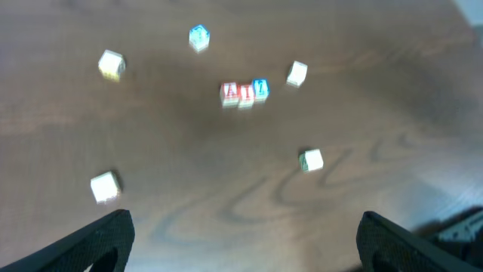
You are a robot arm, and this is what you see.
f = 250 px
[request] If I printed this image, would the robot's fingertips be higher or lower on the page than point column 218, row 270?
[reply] Higher
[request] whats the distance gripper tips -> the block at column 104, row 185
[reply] About 13.1 inches
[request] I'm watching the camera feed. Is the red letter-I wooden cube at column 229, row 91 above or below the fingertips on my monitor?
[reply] Above
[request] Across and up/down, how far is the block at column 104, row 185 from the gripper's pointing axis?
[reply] Left 8.0 inches and down 5.9 inches
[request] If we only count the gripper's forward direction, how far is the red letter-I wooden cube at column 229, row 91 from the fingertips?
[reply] About 14.7 inches
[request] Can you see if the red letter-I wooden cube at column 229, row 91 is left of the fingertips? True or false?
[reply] True
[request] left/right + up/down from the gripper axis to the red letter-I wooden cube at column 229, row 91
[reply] Left 1.0 inches and down 2.1 inches
